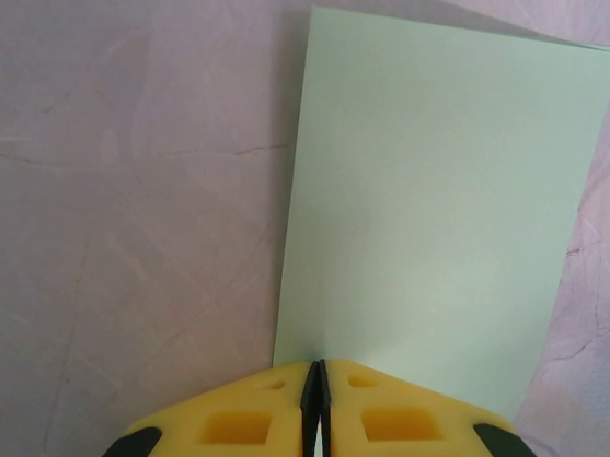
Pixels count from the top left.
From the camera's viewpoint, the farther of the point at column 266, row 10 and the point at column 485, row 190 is the point at column 485, row 190.
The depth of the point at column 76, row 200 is 0.06 meters.
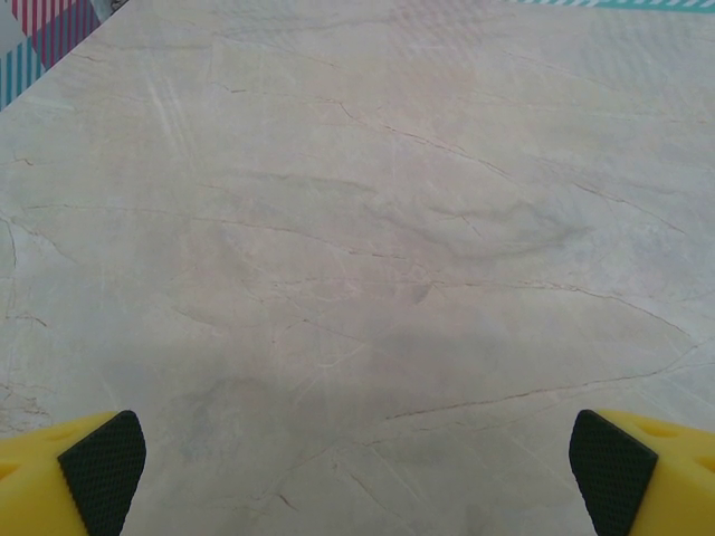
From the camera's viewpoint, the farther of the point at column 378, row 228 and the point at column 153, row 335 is the point at column 378, row 228.
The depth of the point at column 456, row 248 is 0.19 meters.
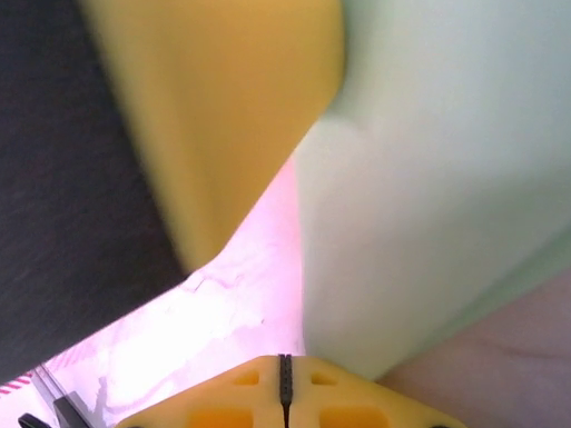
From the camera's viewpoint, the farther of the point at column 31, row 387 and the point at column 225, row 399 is the point at column 31, row 387.
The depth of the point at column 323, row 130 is 0.08 meters.
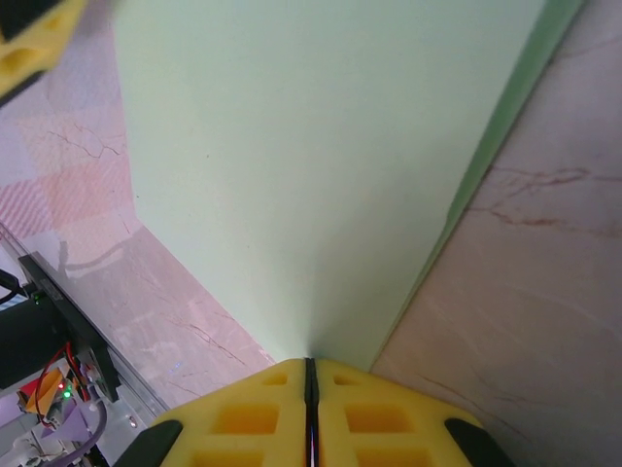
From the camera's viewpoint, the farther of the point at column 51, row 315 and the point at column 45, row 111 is the point at column 51, row 315.
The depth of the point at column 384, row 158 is 0.06 meters.
